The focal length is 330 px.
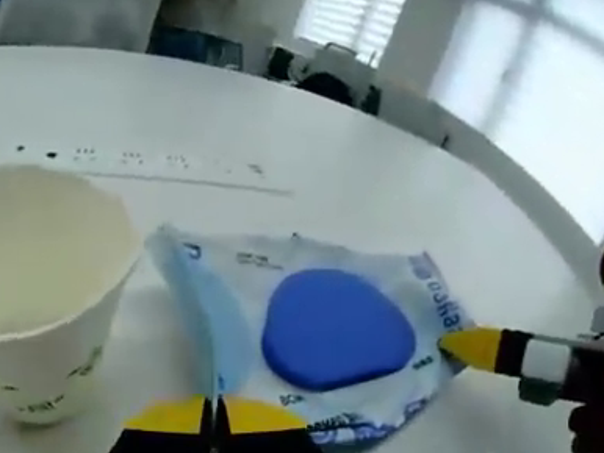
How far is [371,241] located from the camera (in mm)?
321

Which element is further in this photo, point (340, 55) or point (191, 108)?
point (340, 55)

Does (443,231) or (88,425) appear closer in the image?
(88,425)

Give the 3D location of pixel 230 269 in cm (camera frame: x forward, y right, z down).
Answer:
(18.3, -4.0, 2.4)

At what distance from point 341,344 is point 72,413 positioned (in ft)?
0.433

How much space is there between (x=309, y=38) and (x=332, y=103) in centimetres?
394.1

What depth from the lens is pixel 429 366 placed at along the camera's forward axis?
0.617 ft

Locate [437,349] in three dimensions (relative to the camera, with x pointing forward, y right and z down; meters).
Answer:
(0.202, 0.095, 0.080)

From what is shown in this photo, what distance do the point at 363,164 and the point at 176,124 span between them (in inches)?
11.32

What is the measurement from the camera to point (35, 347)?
0.175 feet

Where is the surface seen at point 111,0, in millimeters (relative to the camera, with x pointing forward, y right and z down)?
(648, -478, -645)

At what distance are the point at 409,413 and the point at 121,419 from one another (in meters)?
0.150

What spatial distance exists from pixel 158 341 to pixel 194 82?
1.788 feet

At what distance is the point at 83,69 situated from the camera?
43.8 centimetres

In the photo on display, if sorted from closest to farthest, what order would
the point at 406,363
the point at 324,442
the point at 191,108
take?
the point at 324,442 → the point at 406,363 → the point at 191,108

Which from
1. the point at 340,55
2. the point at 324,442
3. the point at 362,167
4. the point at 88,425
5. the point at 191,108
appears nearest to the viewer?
the point at 88,425

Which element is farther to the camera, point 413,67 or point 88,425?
point 413,67

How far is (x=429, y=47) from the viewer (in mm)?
2650

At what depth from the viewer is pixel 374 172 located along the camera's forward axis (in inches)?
19.92

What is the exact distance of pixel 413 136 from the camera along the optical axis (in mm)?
997

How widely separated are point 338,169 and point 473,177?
28.38 inches

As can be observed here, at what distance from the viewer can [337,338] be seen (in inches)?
6.57

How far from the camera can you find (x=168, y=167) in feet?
0.916
